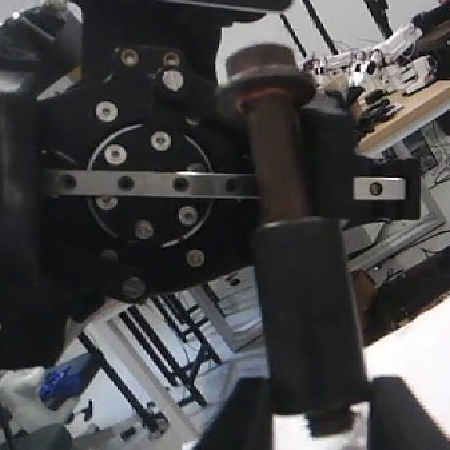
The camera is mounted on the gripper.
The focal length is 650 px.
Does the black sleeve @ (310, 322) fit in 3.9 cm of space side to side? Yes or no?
yes
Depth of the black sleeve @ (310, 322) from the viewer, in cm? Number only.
11.4
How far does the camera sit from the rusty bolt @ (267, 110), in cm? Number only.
12.9
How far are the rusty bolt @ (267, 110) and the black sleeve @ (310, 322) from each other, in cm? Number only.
4.4
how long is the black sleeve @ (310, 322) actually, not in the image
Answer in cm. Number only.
3.4
